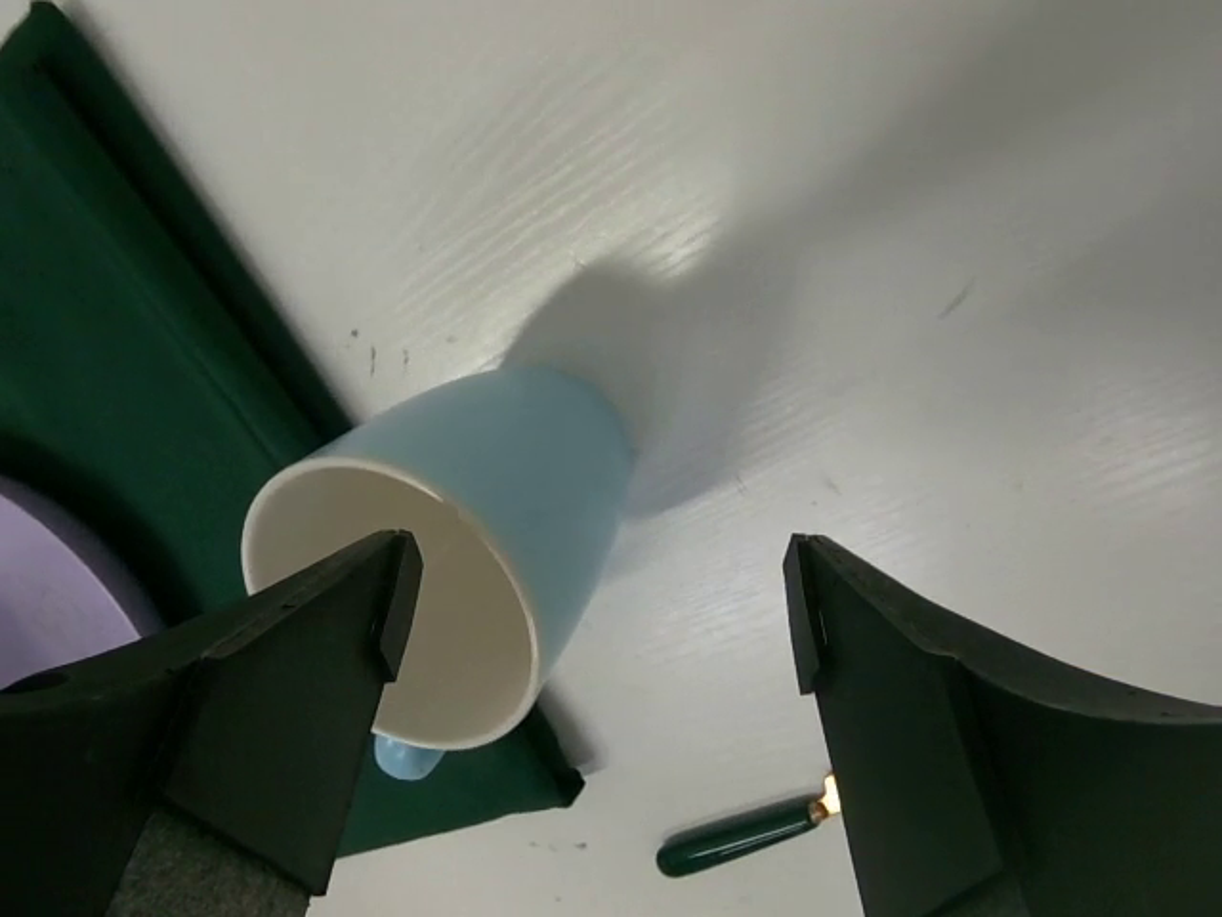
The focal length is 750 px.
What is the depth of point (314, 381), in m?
0.284
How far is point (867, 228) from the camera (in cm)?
20.5
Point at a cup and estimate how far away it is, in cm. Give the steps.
Position in the image: (516, 478)
Edge pixels: (370, 419), (555, 663)
Apparent span = √((555 - 370)² + (663 - 419)²) = 306 px
Real span ≈ 7.4 cm
Distance = focal length · real span / apparent span = 750 · 7.4 / 306 = 18.1 cm
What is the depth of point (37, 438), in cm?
34.2
